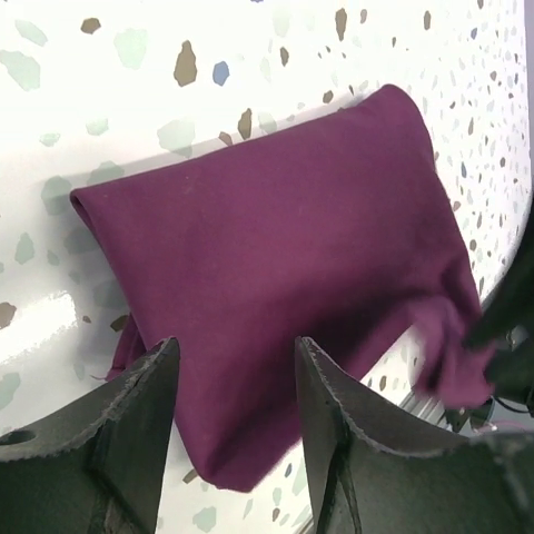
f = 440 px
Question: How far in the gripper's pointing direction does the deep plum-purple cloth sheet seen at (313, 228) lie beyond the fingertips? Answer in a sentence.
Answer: The forward distance from the fingertips along the approach axis to the deep plum-purple cloth sheet seen at (313, 228) is 4.6 in.

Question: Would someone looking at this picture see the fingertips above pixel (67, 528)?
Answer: Yes.

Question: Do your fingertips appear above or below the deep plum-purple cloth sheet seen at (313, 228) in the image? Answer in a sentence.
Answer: In the image, the fingertips are below the deep plum-purple cloth sheet seen at (313, 228).

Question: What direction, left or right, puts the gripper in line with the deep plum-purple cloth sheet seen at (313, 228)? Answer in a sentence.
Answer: To grasp the deep plum-purple cloth sheet seen at (313, 228), the jaws have to slide right.

